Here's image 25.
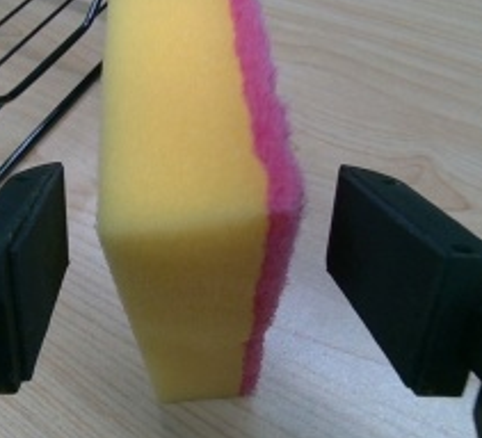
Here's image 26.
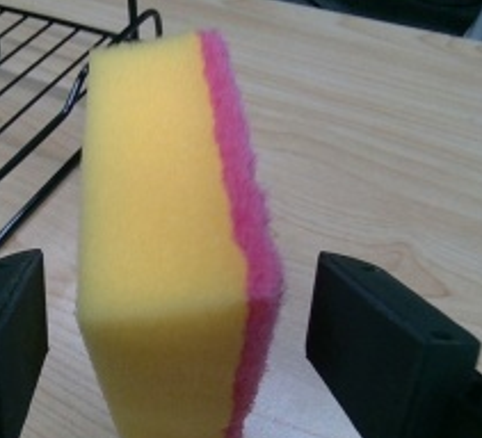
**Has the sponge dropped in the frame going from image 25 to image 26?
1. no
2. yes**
2.

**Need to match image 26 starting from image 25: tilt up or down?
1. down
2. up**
2.

